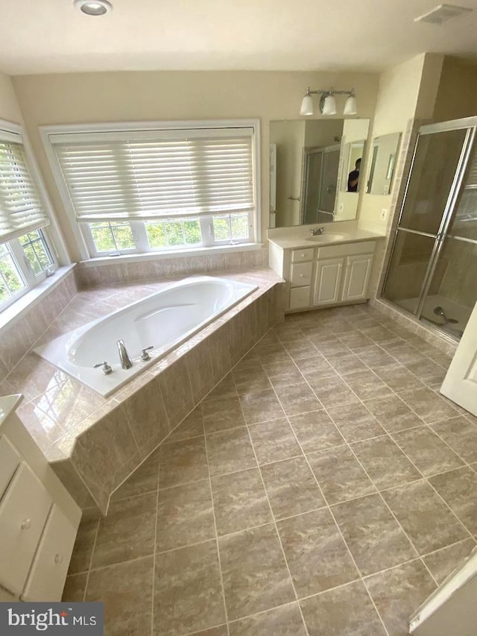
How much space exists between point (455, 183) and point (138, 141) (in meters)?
2.65

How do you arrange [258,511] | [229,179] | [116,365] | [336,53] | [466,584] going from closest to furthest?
[466,584], [258,511], [116,365], [336,53], [229,179]

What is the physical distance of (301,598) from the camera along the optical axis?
3.43 ft

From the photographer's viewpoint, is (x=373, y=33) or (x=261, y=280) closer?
(x=373, y=33)

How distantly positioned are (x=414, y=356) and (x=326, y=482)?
144cm

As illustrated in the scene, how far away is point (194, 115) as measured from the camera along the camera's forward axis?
2.30 m

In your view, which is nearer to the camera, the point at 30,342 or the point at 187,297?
the point at 30,342

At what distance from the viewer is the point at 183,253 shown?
2.77m

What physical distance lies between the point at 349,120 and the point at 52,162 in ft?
9.01

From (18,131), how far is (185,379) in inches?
87.7

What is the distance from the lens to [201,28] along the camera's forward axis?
1.51 meters

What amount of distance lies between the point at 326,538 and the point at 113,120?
3.14 metres

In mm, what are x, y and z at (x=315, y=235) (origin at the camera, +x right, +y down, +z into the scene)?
(832, -892, 2883)

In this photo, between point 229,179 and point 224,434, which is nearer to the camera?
point 224,434

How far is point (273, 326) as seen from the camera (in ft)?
9.10

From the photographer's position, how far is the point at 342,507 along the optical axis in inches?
51.6

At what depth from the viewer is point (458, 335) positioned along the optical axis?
91.0 inches

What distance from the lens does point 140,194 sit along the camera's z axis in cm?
247

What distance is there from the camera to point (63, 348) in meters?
1.77

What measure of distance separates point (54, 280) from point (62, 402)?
1.27 metres

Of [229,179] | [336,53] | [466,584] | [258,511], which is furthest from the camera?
[229,179]

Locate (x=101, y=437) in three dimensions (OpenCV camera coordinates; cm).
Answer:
(-66, 58, 129)

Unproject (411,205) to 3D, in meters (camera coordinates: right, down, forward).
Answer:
(1.67, -1.09, 2.59)
